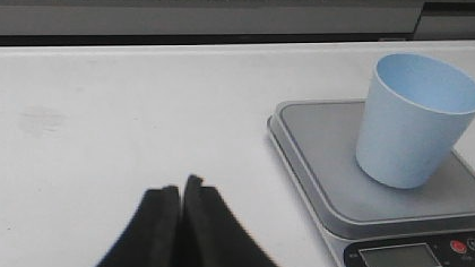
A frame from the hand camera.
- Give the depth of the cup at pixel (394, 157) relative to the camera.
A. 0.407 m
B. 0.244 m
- A. 0.407 m
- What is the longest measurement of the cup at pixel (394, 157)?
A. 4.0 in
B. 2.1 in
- A. 4.0 in
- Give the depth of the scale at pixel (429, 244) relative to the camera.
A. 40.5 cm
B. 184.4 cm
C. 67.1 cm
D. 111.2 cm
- A. 40.5 cm
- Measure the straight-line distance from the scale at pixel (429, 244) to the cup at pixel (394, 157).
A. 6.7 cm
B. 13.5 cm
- A. 6.7 cm
